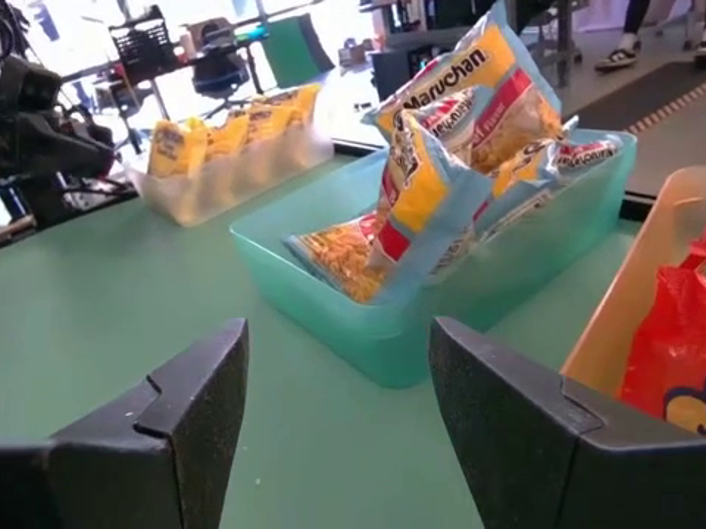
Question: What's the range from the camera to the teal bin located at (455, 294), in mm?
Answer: 275 mm.

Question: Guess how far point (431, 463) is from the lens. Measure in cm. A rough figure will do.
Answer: 24 cm.

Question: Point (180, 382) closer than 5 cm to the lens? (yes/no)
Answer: No.

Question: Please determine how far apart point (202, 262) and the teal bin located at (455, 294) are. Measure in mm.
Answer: 279 mm.

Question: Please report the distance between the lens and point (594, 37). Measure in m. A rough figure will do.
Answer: 4.11 m.

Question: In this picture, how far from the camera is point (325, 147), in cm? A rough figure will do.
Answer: 68 cm.

